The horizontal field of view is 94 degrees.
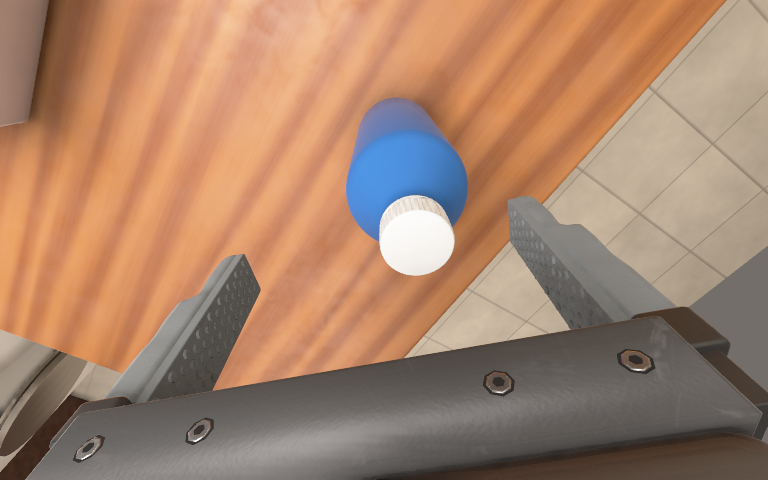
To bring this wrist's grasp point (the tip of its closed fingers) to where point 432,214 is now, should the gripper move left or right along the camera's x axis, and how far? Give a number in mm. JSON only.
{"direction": "right", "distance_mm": 25}

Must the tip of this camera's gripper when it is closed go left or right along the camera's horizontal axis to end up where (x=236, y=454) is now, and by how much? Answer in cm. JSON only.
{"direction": "left", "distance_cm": 2.0}

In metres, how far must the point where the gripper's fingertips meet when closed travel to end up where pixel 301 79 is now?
0.271

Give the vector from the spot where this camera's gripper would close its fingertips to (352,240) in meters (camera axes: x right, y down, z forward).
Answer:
(-0.036, -0.002, 0.288)

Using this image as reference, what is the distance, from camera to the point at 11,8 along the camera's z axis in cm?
29.2

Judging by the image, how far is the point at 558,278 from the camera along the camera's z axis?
0.346 feet

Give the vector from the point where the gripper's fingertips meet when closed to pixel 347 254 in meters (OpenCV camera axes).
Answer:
(-0.043, 0.015, 0.297)

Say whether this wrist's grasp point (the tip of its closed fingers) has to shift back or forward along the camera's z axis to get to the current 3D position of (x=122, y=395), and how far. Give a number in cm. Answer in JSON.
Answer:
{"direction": "back", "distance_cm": 6.2}

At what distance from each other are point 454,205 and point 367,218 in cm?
5.3

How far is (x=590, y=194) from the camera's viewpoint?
1.359 m

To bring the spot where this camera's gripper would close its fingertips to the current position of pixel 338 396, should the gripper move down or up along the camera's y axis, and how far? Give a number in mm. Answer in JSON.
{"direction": "down", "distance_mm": 24}

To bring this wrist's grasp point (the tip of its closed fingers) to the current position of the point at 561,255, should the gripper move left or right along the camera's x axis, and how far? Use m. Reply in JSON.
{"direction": "right", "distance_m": 0.054}

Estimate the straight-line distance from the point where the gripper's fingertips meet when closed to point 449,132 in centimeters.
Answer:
26.7

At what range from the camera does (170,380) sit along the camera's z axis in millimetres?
97

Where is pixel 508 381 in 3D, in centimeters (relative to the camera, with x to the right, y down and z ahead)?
(1.9, 2.2, 5.6)

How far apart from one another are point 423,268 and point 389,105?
7.48 inches

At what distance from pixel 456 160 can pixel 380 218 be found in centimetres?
5.9

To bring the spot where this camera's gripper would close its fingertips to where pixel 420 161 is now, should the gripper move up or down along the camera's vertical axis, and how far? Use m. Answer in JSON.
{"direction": "up", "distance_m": 0.047}

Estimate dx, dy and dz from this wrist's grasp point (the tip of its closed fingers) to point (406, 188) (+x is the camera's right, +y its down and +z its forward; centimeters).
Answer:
(1.5, -3.1, 4.0)

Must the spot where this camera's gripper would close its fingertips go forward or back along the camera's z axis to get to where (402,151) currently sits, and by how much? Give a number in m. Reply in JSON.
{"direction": "forward", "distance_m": 0.052}
